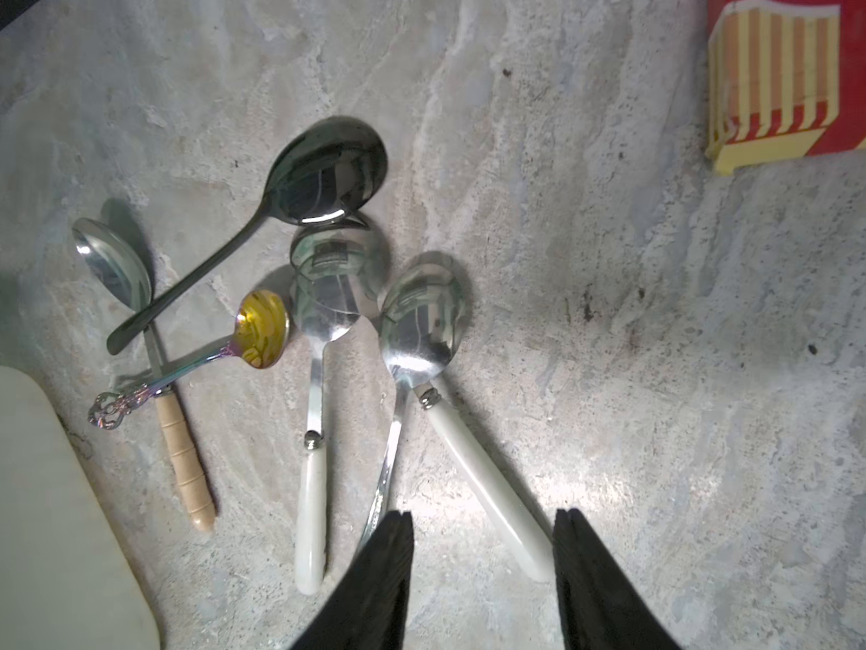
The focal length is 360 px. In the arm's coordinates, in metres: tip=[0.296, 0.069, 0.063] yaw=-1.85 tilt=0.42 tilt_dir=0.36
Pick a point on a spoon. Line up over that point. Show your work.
Spoon: pixel (327, 174)
Spot straight below the gripper: (512, 431)
Error right in the picture ≈ -0.080 m
Error up in the picture ≈ 0.099 m
Picture right, in the arm's axes = (cos(yaw), sin(yaw)) = (cos(-1.85), sin(-1.85)) = (-0.276, -0.961)
Picture up, in the arm's axes = (-sin(yaw), cos(yaw)) = (0.961, -0.276)
Move = error right * picture right + error up * picture up = -0.080 * (-0.276, -0.961) + 0.099 * (0.961, -0.276) = (0.117, 0.050) m
Goal = tip + move = (0.296, 0.069) + (0.117, 0.050) = (0.413, 0.119) m
Length of the move = sqrt(0.117^2 + 0.050^2) = 0.127 m
Lined up before the move (within 0.02 m)? 0.127 >= 0.02, so no
